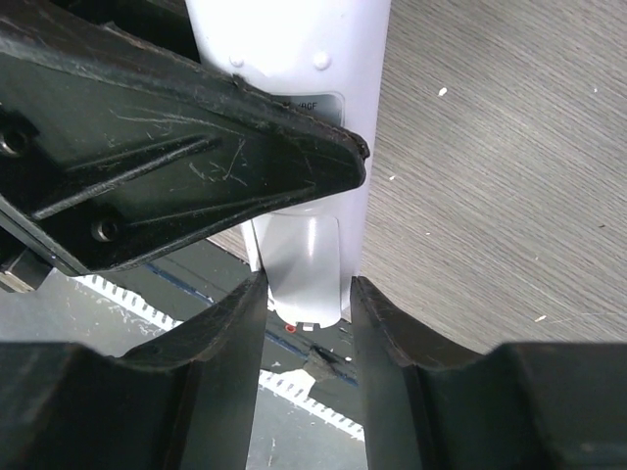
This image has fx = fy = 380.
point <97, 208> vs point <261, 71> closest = point <261, 71>
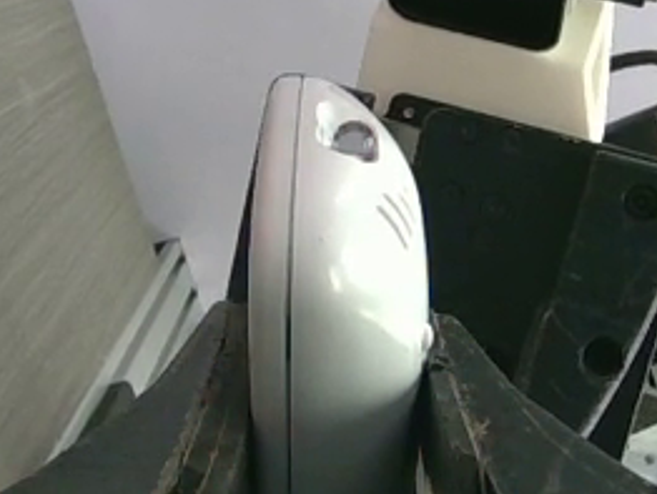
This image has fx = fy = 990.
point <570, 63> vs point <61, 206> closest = point <570, 63>
